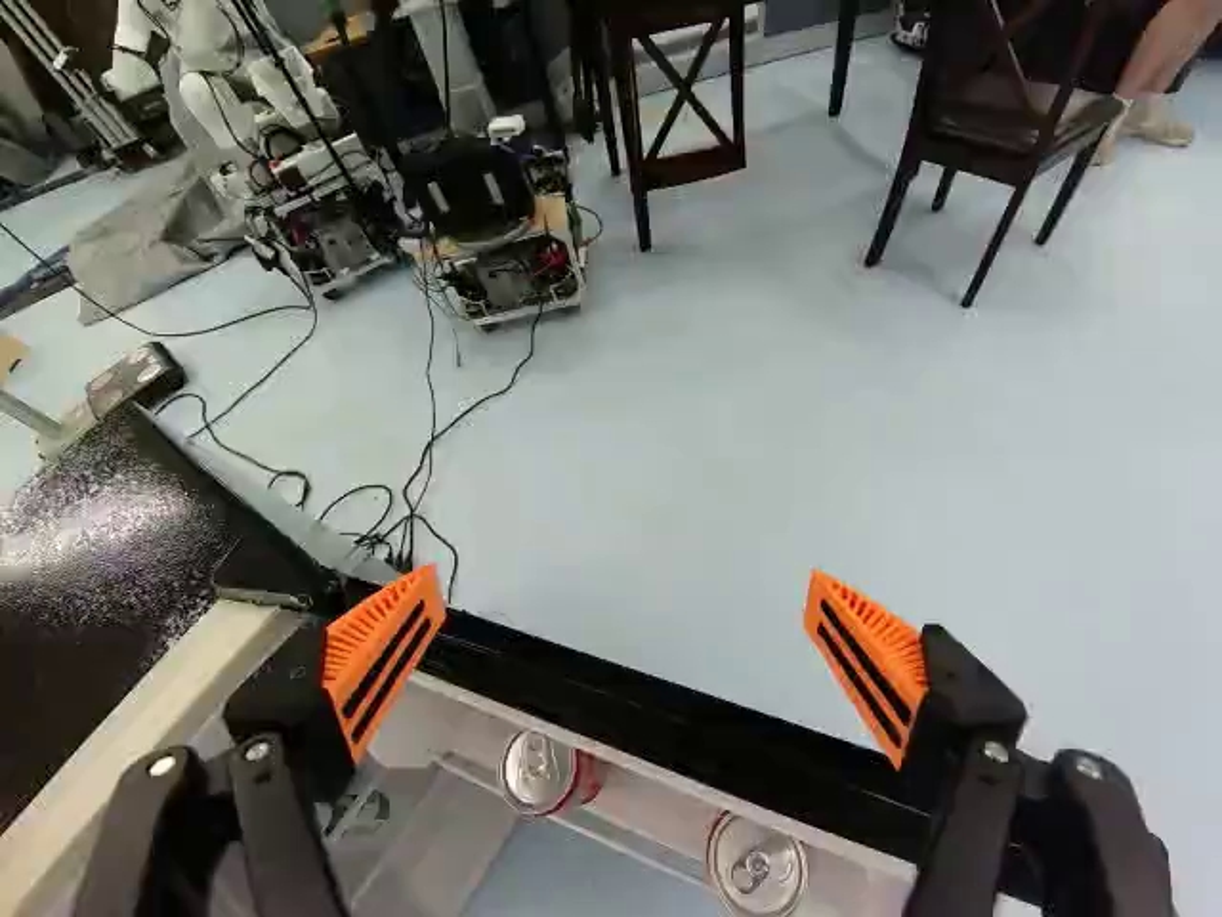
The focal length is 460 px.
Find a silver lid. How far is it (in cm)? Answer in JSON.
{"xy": [757, 864], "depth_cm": 25.5}
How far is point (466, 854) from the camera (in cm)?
80.9
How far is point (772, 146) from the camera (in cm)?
216.6
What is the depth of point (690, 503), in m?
1.20
